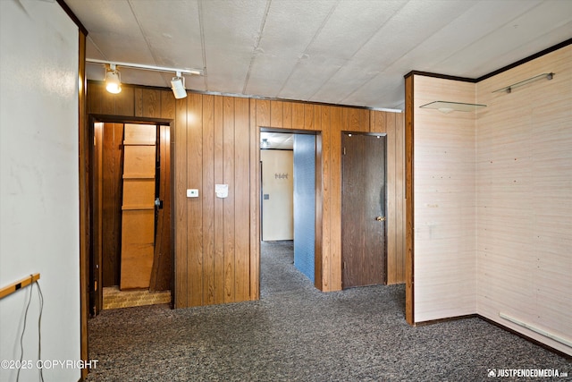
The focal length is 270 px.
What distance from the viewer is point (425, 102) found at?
2.70m

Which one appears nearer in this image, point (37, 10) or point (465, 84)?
point (37, 10)

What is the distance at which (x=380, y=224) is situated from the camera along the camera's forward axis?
3.88 m

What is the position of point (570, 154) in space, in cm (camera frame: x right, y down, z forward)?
(221, -28, 210)

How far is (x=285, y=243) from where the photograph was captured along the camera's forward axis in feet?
22.5

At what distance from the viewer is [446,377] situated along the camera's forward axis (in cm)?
192

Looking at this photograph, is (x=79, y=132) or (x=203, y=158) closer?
(x=79, y=132)

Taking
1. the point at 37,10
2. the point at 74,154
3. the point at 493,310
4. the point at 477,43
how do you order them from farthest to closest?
the point at 493,310 > the point at 477,43 > the point at 74,154 > the point at 37,10

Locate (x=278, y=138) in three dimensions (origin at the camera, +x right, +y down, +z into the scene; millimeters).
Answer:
(-161, -1115, 5730)

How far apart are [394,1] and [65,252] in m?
2.54

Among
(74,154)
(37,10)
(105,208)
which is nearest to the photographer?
(37,10)

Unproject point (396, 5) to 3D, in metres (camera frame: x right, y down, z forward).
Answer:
(0.69, -1.16, 1.69)

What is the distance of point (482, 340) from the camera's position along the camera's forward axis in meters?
2.40

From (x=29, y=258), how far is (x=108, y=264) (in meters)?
2.76

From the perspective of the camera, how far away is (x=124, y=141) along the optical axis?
12.5ft

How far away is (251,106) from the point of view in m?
3.35

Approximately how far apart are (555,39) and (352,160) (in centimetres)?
216

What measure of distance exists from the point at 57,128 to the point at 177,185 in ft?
5.07

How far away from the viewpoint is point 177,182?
3.11 metres

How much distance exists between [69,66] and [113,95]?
4.29 ft

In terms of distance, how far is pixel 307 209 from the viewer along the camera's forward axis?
4180mm

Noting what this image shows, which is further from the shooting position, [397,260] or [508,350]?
[397,260]

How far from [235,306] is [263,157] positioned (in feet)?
14.7
